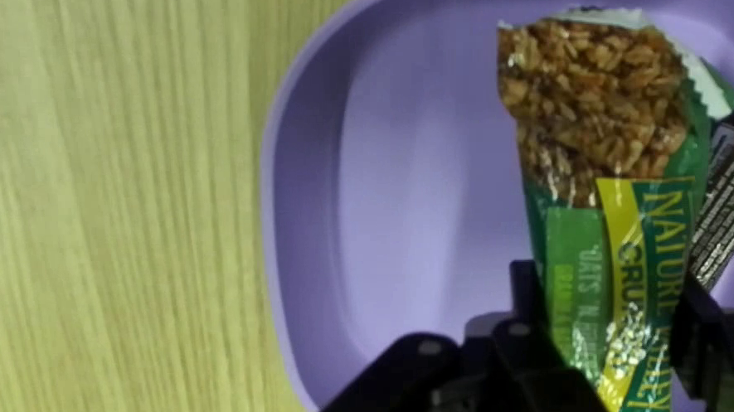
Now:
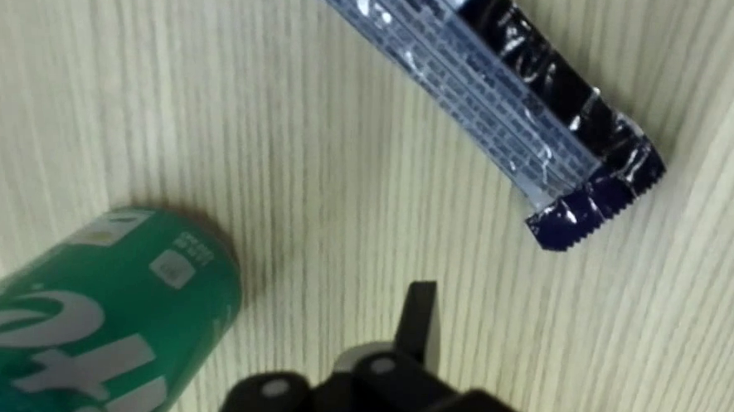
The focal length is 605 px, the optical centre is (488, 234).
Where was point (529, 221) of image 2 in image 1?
out of view
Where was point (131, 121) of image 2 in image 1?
out of view
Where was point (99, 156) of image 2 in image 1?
out of view
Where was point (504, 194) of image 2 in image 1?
out of view
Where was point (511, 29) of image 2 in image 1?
out of view
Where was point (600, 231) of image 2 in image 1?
out of view
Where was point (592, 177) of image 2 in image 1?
out of view
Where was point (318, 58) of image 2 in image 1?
out of view
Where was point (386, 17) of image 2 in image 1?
out of view
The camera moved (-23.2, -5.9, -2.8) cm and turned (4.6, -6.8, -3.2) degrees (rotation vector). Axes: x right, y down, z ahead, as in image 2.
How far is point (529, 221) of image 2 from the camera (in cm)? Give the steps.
Same point in image 1: out of view, so can't triangulate
Depth by eye ~ 19.6 cm
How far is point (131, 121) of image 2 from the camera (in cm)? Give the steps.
Same point in image 1: out of view, so can't triangulate
Depth by eye ~ 19.4 cm
